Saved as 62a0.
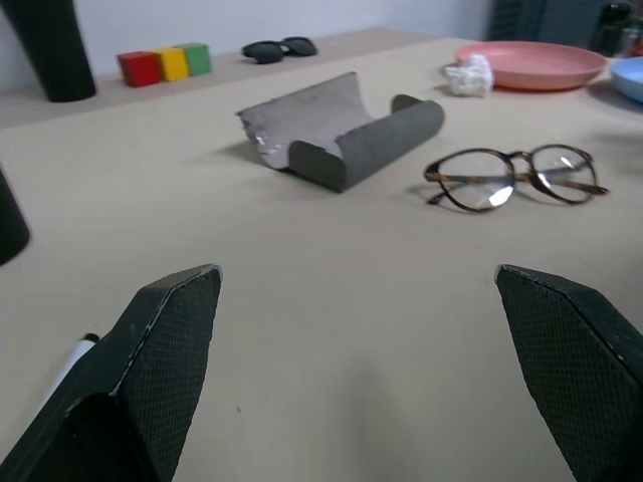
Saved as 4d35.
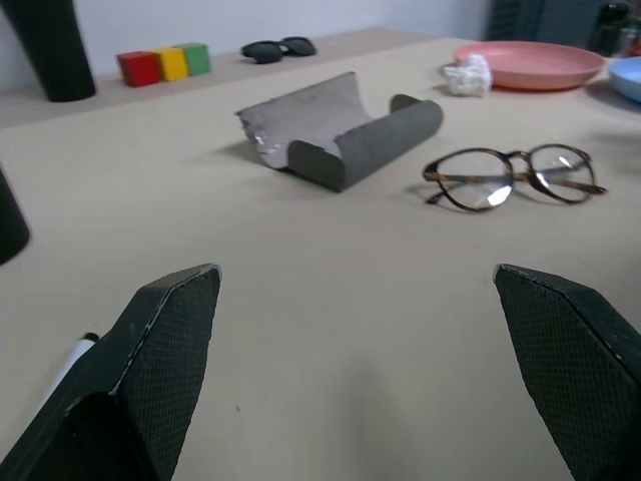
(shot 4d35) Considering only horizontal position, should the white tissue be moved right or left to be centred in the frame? left
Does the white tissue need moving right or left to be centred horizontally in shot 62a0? left
